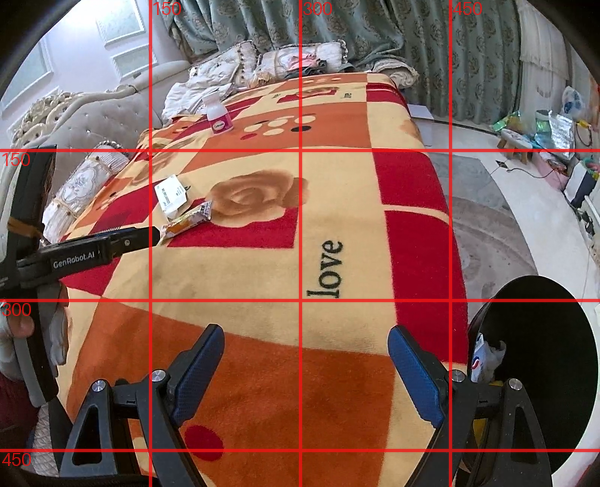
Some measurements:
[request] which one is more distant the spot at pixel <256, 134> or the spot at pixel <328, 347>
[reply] the spot at pixel <256, 134>
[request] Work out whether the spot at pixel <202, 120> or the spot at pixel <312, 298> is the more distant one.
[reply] the spot at pixel <202, 120>
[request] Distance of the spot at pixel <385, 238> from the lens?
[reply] ~18.2 cm
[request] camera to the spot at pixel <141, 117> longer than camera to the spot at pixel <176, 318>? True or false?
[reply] true
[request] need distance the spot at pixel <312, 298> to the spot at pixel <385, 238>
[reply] ~7.9 cm
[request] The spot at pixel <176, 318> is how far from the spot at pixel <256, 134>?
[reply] ~35.6 cm
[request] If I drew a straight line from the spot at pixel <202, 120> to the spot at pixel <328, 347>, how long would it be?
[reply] ~81.9 cm
